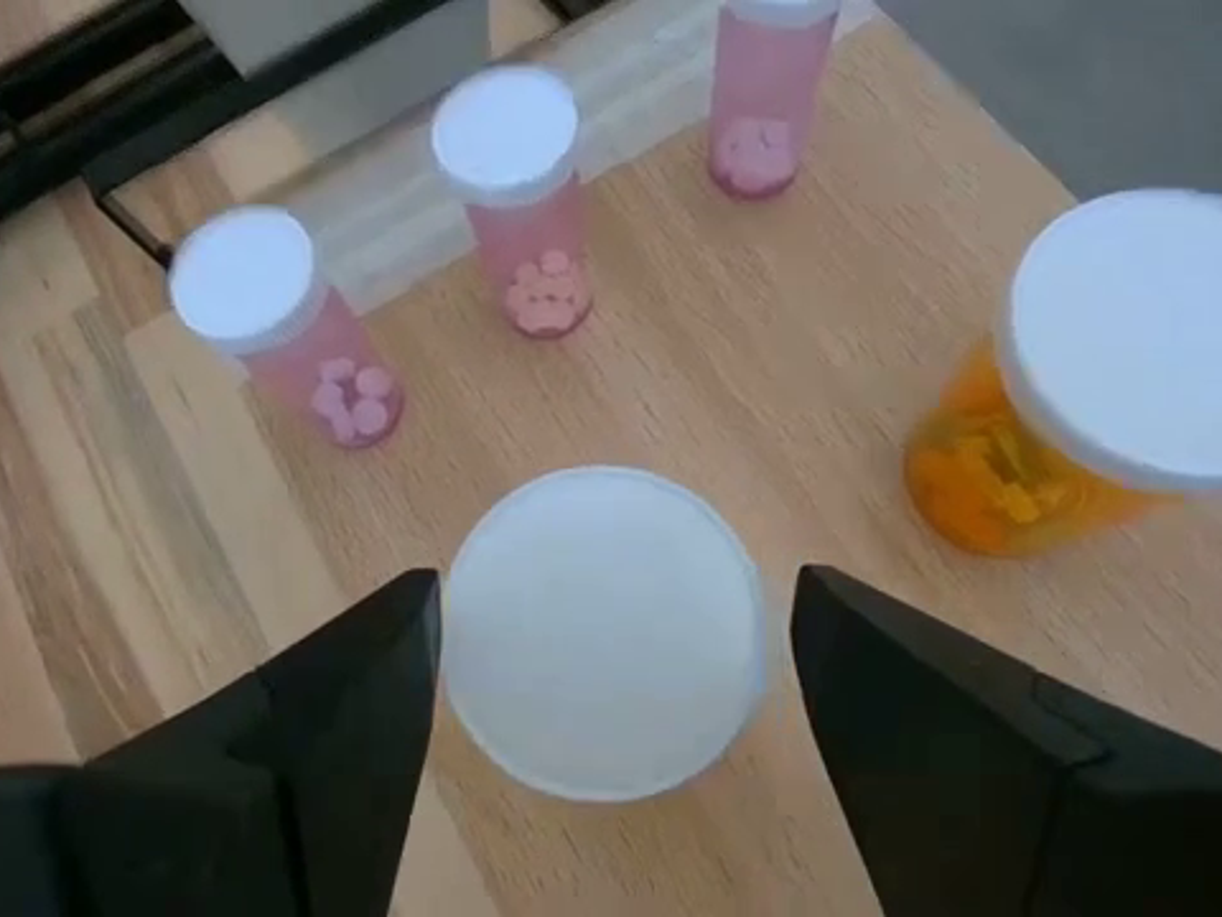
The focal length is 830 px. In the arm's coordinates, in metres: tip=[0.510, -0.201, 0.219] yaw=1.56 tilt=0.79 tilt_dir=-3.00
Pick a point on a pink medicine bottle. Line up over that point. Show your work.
Pink medicine bottle: pixel (258, 304)
Spot straight below the gripper: (620, 602)
Gap right in the picture ≈ -0.058 m
Gap up in the picture ≈ 0.051 m
Picture right, in the arm's axes = (cos(yaw), sin(yaw)) = (cos(1.56), sin(1.56)) = (0.011, 1.000)
Picture up, in the arm's axes = (-sin(yaw), cos(yaw)) = (-1.000, 0.011)
Move = gap right · picture right + gap up · picture up = -0.058 · (0.011, 1.000) + 0.051 · (-1.000, 0.011) = (-0.052, -0.057) m
New position = tip + move = (0.510, -0.201) + (-0.052, -0.057) = (0.458, -0.258) m
Length of the move = √((-0.052)² + (-0.057)²) = 0.077 m
Lined up before moving (within 0.02 m)? 0.077 ≥ 0.02, so no
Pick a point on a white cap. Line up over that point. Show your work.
White cap: pixel (1174, 319)
Spot straight below the gripper: (620, 602)
Gap right in the picture ≈ 0.076 m
Gap up in the picture ≈ 0.035 m
Picture right, in the arm's axes = (cos(yaw), sin(yaw)) = (cos(1.56), sin(1.56)) = (0.011, 1.000)
Picture up, in the arm's axes = (-sin(yaw), cos(yaw)) = (-1.000, 0.011)
Move = gap right · picture right + gap up · picture up = 0.076 · (0.011, 1.000) + 0.035 · (-1.000, 0.011) = (-0.034, 0.076) m
New position = tip + move = (0.510, -0.201) + (-0.034, 0.076) = (0.476, -0.125) m
Length of the move = √((-0.034)² + 0.076²) = 0.083 m
Lined up before moving (within 0.02 m)? 0.083 ≥ 0.02, so no
